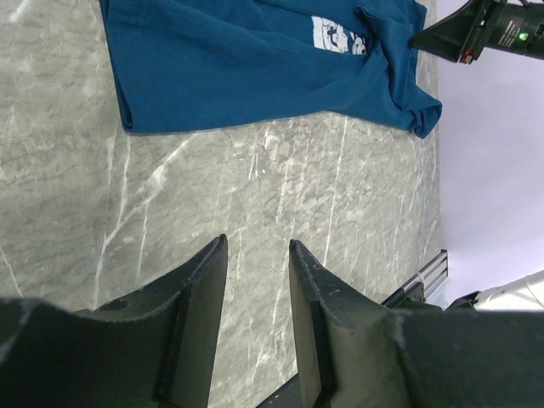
Measured left/right from the fingertips, the blue cloth @ (199, 64) sits 5.8 centimeters left.
Along where the gripper points, the separation between its tips and the blue cloth @ (199, 64) is 19.3 centimeters.
